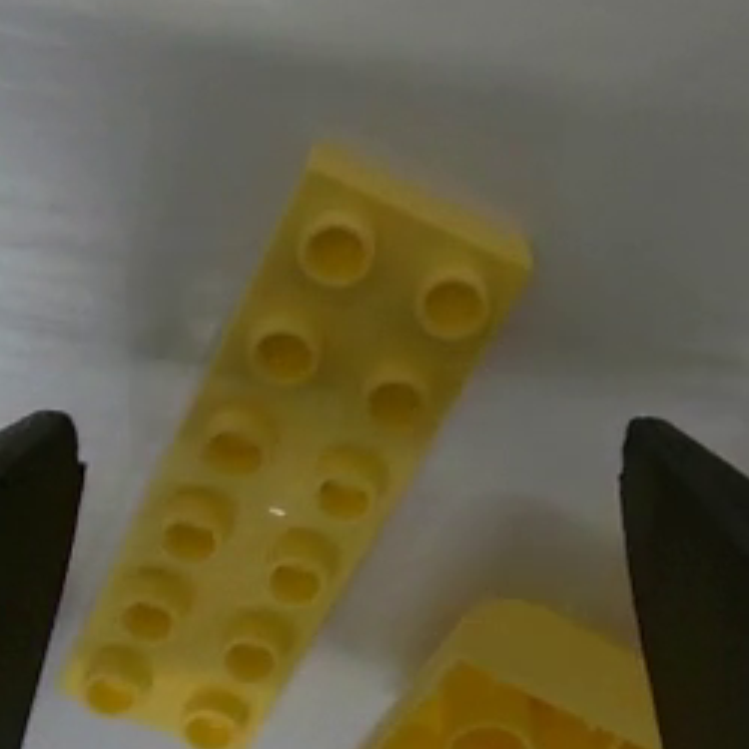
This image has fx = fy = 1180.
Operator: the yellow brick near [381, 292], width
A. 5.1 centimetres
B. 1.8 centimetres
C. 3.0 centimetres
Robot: C.
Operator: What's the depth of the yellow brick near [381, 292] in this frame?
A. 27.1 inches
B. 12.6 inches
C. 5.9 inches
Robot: C.
